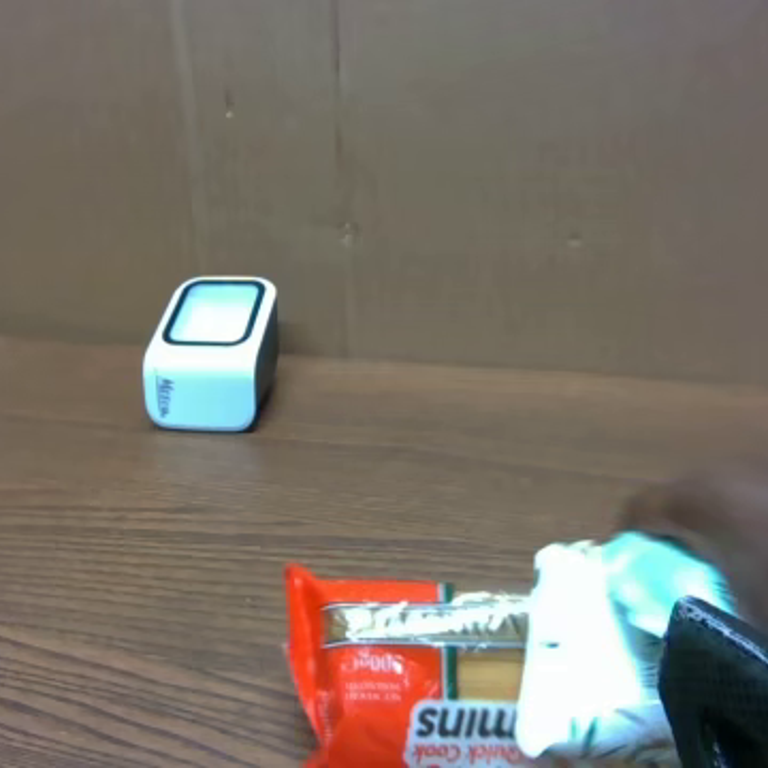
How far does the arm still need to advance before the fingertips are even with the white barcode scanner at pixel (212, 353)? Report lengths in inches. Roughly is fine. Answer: 16 inches.
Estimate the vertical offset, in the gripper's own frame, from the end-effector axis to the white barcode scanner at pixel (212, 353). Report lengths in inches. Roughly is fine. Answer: Down by 5 inches.
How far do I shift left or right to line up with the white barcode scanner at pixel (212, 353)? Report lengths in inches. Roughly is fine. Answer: Left by 3 inches.
